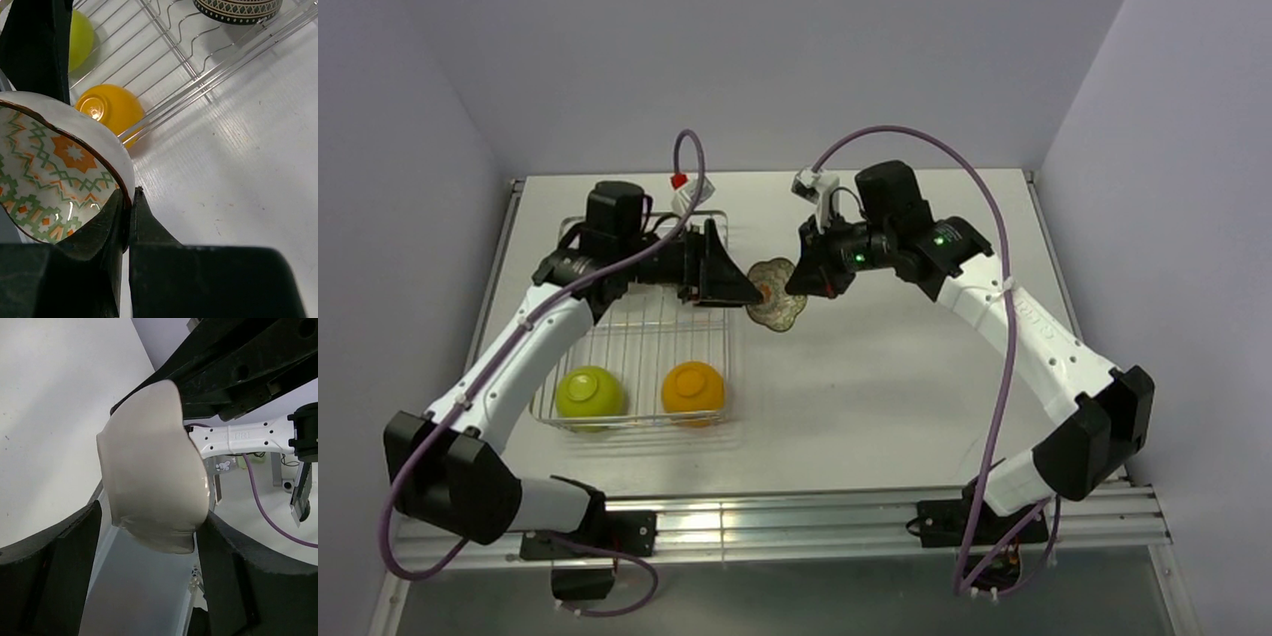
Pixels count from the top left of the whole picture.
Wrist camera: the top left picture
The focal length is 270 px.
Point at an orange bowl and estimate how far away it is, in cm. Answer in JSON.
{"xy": [111, 109], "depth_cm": 36.2}
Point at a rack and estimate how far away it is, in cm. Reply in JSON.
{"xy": [188, 65], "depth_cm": 41.3}
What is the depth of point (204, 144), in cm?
39.3
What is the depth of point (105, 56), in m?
0.47
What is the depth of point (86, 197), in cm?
16.6
